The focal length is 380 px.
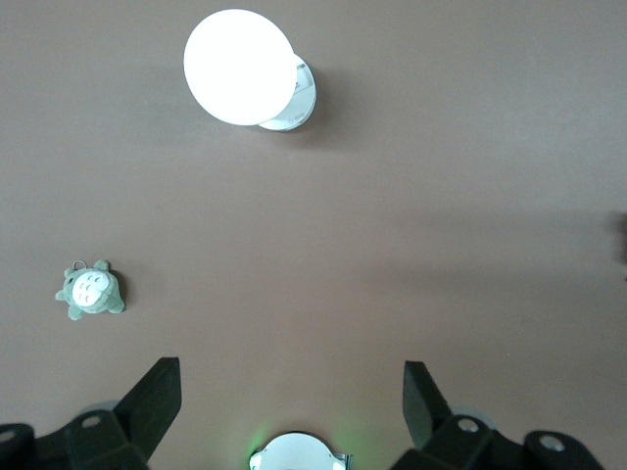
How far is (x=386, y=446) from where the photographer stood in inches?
29.03

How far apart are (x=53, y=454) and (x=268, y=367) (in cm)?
64.2

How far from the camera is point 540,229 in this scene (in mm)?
636

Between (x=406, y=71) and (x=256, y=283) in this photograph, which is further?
(x=256, y=283)

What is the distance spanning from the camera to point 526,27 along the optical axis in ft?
1.881

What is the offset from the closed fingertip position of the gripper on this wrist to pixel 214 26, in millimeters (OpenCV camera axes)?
(-92, -274, 212)

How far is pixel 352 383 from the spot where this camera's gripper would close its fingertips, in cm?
59.1

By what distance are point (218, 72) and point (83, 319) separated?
1.868 feet

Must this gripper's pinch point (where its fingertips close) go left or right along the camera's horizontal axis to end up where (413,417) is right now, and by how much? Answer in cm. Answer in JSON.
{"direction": "right", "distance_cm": 4.5}

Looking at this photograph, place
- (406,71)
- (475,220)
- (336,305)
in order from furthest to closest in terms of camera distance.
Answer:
(336,305)
(475,220)
(406,71)

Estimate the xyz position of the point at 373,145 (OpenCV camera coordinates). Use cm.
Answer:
(9.3, -15.3, 62.0)

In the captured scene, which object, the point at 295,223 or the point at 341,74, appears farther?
the point at 295,223

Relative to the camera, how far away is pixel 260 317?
69.3 centimetres

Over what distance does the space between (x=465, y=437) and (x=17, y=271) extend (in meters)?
0.841

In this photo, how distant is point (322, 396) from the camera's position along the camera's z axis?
0.721 metres

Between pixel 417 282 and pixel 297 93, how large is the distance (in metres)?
0.373

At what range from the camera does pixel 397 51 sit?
1.932ft

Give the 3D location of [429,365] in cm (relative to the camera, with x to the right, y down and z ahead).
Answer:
(20.8, 23.3, 69.7)

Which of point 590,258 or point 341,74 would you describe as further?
point 590,258

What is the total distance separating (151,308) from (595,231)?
790mm

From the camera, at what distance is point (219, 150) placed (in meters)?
0.634

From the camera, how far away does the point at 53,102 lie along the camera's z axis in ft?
2.065

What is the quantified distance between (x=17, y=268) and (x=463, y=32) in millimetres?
872

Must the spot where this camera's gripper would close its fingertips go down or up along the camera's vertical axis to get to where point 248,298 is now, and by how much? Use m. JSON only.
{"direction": "down", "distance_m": 0.044}

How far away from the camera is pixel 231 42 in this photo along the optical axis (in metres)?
0.382

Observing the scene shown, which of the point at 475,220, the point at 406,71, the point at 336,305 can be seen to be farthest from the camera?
the point at 336,305

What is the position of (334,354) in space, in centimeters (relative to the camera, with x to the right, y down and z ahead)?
(3.3, 21.4, 70.2)
